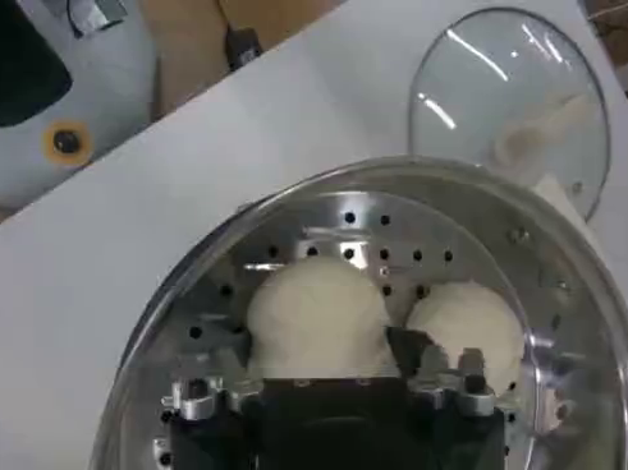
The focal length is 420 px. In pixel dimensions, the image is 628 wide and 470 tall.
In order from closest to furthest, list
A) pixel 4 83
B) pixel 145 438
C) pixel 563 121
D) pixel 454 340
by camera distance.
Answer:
pixel 145 438, pixel 454 340, pixel 563 121, pixel 4 83

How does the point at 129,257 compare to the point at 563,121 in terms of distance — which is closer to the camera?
the point at 129,257

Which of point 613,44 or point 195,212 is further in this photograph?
point 613,44

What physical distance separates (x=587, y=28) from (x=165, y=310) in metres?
0.64

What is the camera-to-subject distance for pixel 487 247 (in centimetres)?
29.1

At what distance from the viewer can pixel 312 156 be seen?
420 millimetres

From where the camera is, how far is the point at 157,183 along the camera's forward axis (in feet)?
1.21

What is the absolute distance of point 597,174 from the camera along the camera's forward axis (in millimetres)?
541

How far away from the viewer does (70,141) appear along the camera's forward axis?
0.78 m

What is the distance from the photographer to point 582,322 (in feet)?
0.82

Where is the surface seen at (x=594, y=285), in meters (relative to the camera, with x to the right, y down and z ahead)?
(0.155, 0.028, 0.232)

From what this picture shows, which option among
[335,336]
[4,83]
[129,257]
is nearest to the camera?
[335,336]

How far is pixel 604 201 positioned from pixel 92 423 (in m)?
0.63

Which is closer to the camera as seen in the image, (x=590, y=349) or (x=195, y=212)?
(x=590, y=349)

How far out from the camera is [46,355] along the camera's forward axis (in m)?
0.33

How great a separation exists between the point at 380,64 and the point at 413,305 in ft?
0.95

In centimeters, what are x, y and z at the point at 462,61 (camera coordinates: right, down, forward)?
(17.1, -20.0, 48.6)

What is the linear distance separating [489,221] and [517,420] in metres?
0.14

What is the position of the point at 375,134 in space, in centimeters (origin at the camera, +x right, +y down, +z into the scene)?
(6.5, -10.6, 44.5)

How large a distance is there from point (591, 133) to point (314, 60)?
0.38m

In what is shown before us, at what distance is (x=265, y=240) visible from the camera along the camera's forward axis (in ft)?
0.80

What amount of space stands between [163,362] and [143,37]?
2.798 feet

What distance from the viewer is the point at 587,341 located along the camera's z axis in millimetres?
252
